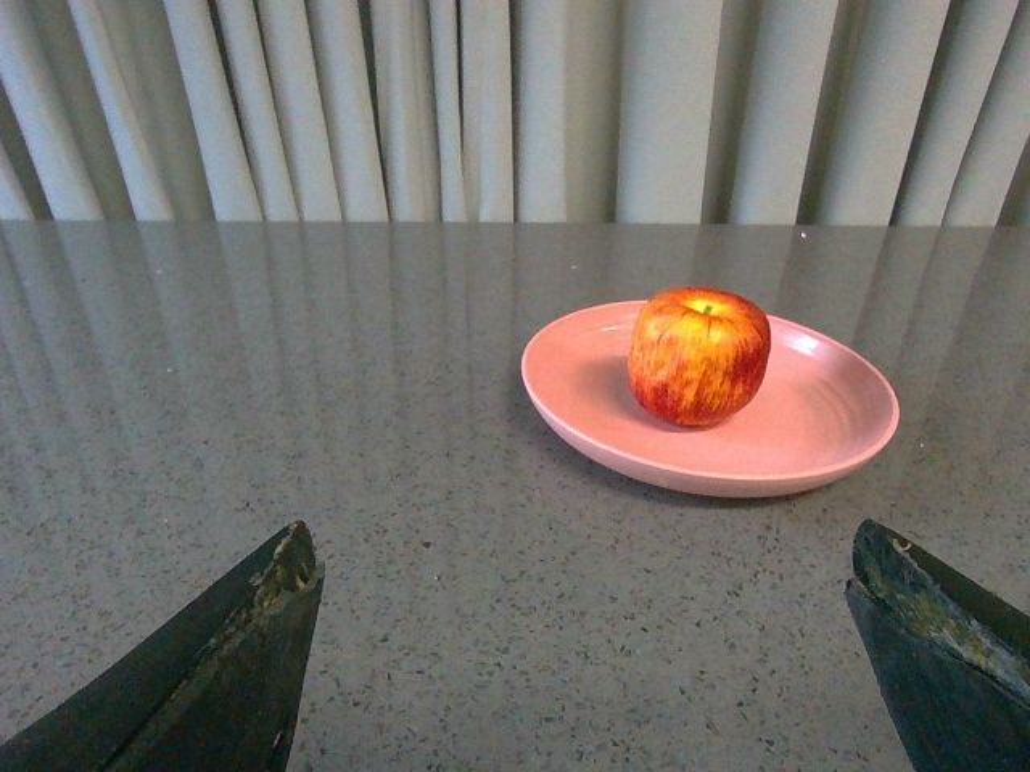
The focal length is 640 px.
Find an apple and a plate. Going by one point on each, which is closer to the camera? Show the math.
Apple: pixel (699, 356), depth ~ 30.3 cm
Plate: pixel (831, 412), depth ~ 34.8 cm
Depths: 30.3 < 34.8
Closer: apple
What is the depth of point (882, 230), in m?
0.705
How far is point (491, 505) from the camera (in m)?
0.288
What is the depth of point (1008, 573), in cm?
25.5
